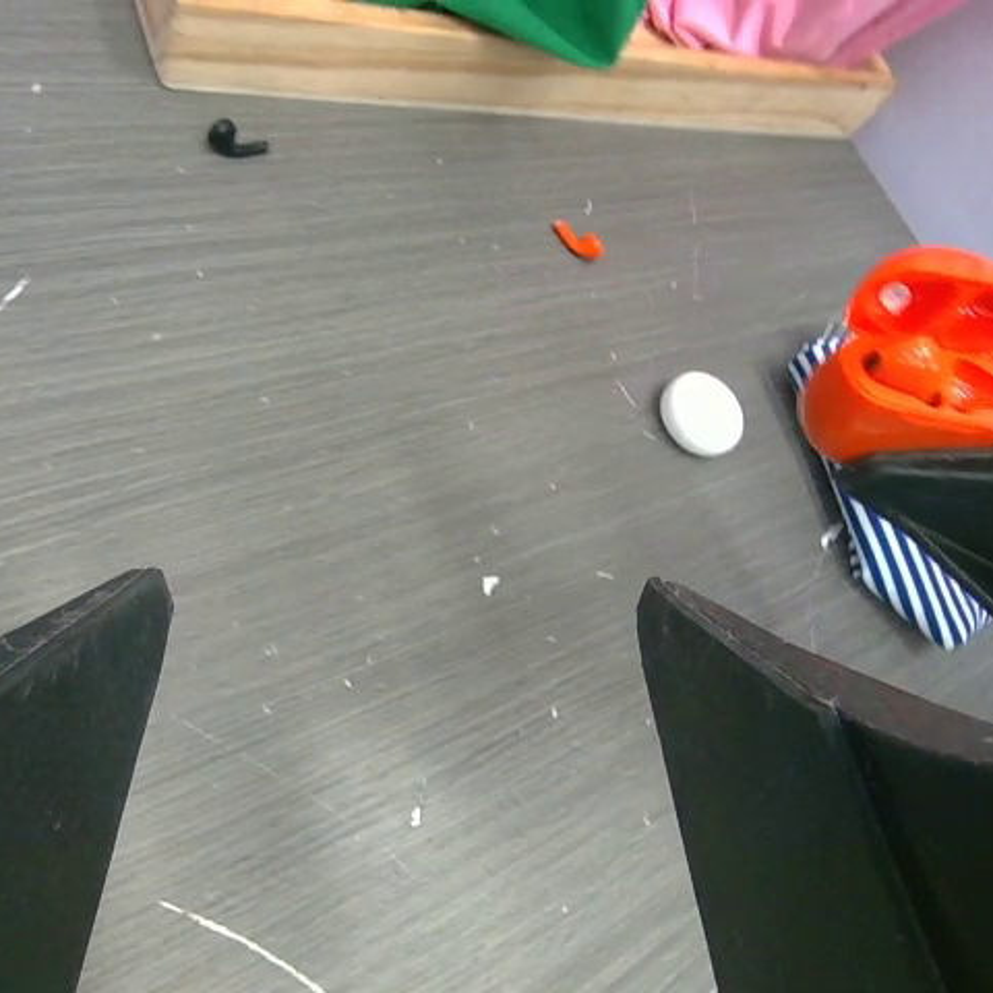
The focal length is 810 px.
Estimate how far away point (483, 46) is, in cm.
45.6
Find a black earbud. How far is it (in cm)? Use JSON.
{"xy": [220, 133], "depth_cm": 40.1}
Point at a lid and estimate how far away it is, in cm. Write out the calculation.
Location: (956, 298)
Edges: (945, 347), (961, 251)
Size in pixels = sqrt((961 - 945)**2 + (347 - 251)**2) = 97 px
True size ~ 2.1 cm
Distance = focal length * true size / size in pixels = 810 * 2.1 / 97 = 17.5 cm
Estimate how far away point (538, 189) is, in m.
0.49
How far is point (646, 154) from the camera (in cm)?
55.4
